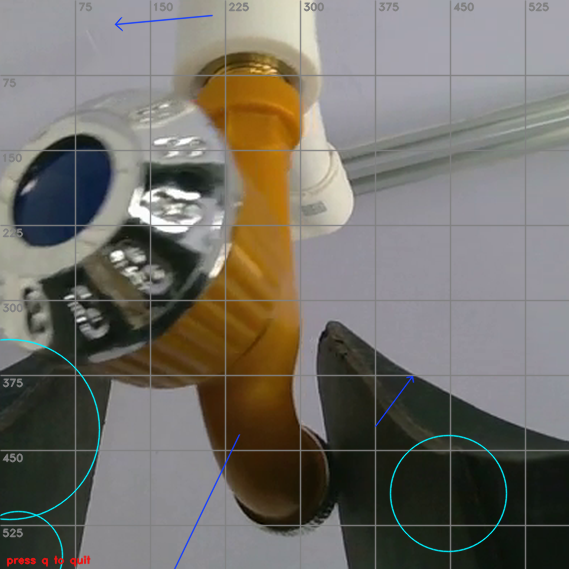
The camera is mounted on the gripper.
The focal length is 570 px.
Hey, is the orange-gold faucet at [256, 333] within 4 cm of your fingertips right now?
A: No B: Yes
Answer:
A
